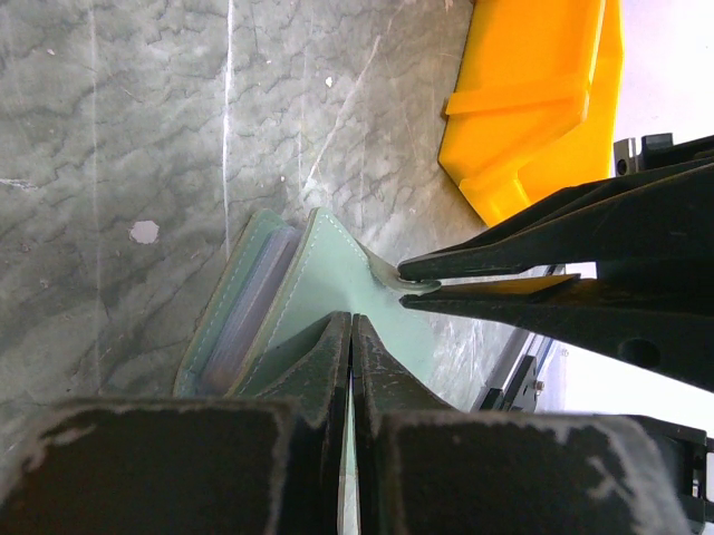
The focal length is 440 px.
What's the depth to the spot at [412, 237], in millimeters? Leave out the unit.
241

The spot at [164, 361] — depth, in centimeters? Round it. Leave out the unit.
13

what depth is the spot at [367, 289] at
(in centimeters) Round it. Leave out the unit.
16

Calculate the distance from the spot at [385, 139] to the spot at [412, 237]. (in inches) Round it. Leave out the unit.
2

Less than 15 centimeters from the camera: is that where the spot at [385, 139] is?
Nope.

